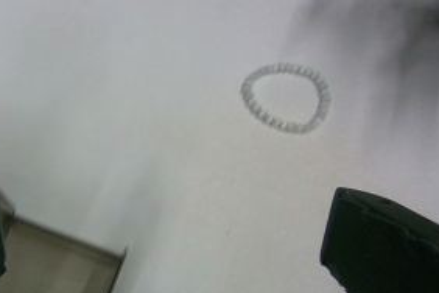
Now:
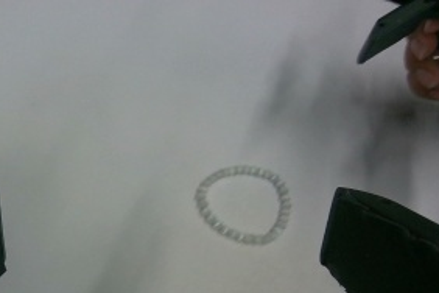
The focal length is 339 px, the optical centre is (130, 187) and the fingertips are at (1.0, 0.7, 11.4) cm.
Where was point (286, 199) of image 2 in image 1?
[325, 93]
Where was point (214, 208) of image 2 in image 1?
[258, 99]
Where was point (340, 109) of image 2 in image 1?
[377, 15]
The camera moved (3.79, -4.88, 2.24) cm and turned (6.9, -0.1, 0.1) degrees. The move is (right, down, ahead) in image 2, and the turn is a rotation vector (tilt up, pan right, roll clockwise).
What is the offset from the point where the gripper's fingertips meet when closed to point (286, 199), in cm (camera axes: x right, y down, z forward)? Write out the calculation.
In image 1: (325, 93)
Lens distortion: small
With the camera's turn undone = (325, 93) rotated by (-6.9, 0.1, -0.1) degrees = (321, 135)
Parallax in y = 135 - 199 = -64 px
Pixels from centre = 135 - 187 = -52 px
Depth = (focal length × move down - pixels from centre × move ahead) / parallax = (339 × (-4.88) - (-52) × 2.24) / (-64) = (-1654.32 - (-116.48)) / (-64) = -1537.84 / (-64) = 24.0 cm
Right of the camera = (x - centre x) × depth / focal length = (286 - 130) × 24.0 / 339 = 11.0 cm
Down from the camera = (y - centre y) × depth / focal length = (199 - 187) × 24.0 / 339 = 0.8 cm
From the fingertips = (right, down, depth) - fingertips = (11.0, 0.8, 24.0) - (1.0, 0.7, 11.4) = (10.0, 0.1, 12.6) cm
If I closed now, would that point be between the fingertips? no
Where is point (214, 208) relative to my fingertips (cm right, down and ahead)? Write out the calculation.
In image 1: (258, 99)
Lens distortion: small
With the camera's turn undone = (258, 99) rotated by (-6.9, 0.1, -0.1) degrees = (256, 141)
Parallax in y = 141 - 208 = -67 px
Pixels from centre = 141 - 187 = -46 px
Depth = (focal length × move down - pixels from centre × move ahead) / parallax = (339 × (-4.88) - (-46) × 2.24) / (-67) = (-1654.32 - (-103.04)) / (-67) = -1551.28 / (-67) = 23.2 cm
Right of the camera = (x - centre x) × depth / focal length = (214 - 130) × 23.2 / 339 = 5.7 cm
Down from the camera = (y - centre y) × depth / focal length = (208 - 187) × 23.2 / 339 = 1.4 cm
From the fingertips = (right, down, depth) - fingertips = (5.7, 1.4, 23.2) - (1.0, 0.7, 11.4) = (4.7, 0.7, 11.8) cm
If I closed now, would that point be between the fingertips? no
